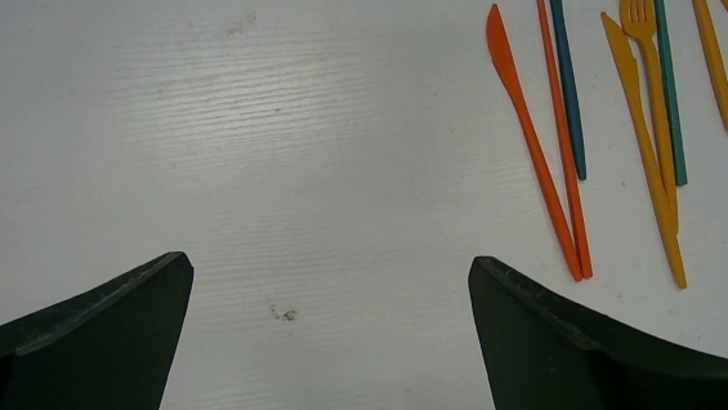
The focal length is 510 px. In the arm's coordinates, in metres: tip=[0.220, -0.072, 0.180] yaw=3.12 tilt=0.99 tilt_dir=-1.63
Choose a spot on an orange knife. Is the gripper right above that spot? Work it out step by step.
Orange knife: at (527, 136)
Going straight down, the gripper lands at: (323, 262)
Gap right in the image ≈ 0.130 m
Gap up in the image ≈ 0.082 m
Image right, in the arm's axes = (cos(yaw), sin(yaw)) = (cos(3.12), sin(3.12)) = (-1.000, 0.022)
Image up, in the arm's axes = (-sin(yaw), cos(yaw)) = (-0.022, -1.000)
Move = gap right × image right + gap up × image up = 0.130 × (-1.000, 0.022) + 0.082 × (-0.022, -1.000) = (-0.132, -0.079) m
Target = tip + move = (0.220, -0.072) + (-0.132, -0.079) = (0.088, -0.151) m
Length of the move = √((-0.132)² + (-0.079)²) = 0.154 m
Lined up (within 0.02 m)? 0.154 ≥ 0.02, so no
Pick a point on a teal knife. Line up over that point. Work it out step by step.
Teal knife: at (559, 32)
Going straight down, the gripper lands at: (323, 262)
Gap right in the image ≈ 0.154 m
Gap up in the image ≈ 0.151 m
Image right, in the arm's axes = (cos(yaw), sin(yaw)) = (cos(3.12), sin(3.12)) = (-1.000, 0.022)
Image up, in the arm's axes = (-sin(yaw), cos(yaw)) = (-0.022, -1.000)
Move = gap right × image right + gap up × image up = 0.154 × (-1.000, 0.022) + 0.151 × (-0.022, -1.000) = (-0.157, -0.148) m
Target = tip + move = (0.220, -0.072) + (-0.157, -0.148) = (0.063, -0.220) m
Length of the move = √((-0.157)² + (-0.148)²) = 0.216 m
Lined up already (within 0.02 m)? 0.216 ≥ 0.02, so no
